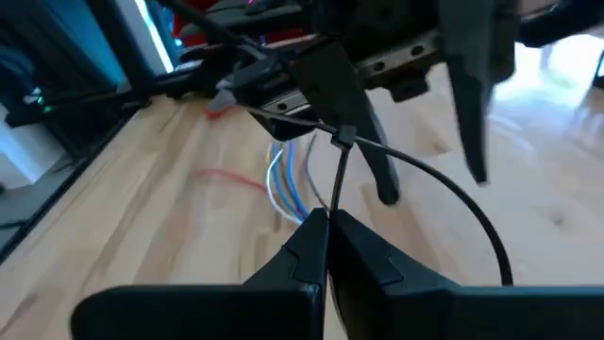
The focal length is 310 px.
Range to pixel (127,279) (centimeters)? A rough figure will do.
Somewhere near 22 centimeters.
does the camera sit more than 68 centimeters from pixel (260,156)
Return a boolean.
false
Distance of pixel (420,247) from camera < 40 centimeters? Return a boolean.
true
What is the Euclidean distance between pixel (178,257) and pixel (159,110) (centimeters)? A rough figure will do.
Close to 34 centimeters.
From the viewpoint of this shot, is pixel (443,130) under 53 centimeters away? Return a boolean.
true
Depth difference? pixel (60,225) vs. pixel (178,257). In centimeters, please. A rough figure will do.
Roughly 6 centimeters.
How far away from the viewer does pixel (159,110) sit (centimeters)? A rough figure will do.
The camera is 49 centimeters from pixel (159,110).
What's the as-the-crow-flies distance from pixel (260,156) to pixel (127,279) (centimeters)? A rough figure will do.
Just about 16 centimeters.
